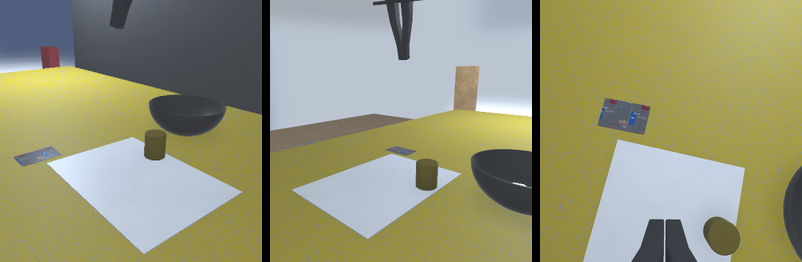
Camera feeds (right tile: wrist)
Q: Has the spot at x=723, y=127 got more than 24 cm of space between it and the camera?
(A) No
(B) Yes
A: B
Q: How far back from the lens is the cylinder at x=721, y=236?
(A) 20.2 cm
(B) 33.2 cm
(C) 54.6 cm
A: B
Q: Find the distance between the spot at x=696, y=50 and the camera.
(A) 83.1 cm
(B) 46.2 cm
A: B
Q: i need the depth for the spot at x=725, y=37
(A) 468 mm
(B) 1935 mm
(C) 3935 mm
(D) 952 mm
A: A
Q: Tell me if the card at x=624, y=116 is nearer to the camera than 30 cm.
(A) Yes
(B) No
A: B
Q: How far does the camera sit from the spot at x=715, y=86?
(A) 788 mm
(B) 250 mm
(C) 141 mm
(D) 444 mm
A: D
